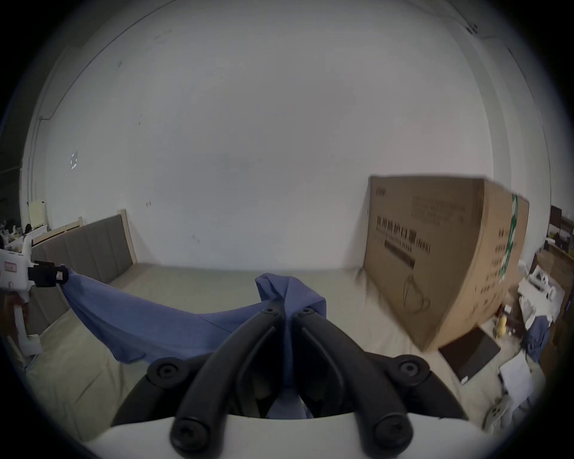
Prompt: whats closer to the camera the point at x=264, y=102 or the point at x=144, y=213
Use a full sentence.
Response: Between the point at x=264, y=102 and the point at x=144, y=213, the one more in the foreground is the point at x=264, y=102.

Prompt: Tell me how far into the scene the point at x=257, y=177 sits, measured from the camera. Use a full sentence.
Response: The distance between the lens and the point at x=257, y=177 is 77.8 centimetres.

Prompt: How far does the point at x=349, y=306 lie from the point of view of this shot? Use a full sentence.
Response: Seen from the camera, the point at x=349, y=306 lies at a depth of 57.3 centimetres.

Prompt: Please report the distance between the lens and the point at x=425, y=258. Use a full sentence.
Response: The point at x=425, y=258 appears at a camera distance of 38.7 centimetres.

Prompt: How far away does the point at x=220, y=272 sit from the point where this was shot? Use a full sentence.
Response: The point at x=220, y=272 is at a depth of 84.6 centimetres.

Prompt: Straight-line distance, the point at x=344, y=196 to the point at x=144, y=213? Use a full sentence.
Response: The segment joining the point at x=344, y=196 and the point at x=144, y=213 has a length of 118.1 centimetres.

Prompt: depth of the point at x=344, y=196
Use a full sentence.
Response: From the viewpoint of this photo, the point at x=344, y=196 is 79.6 centimetres away.

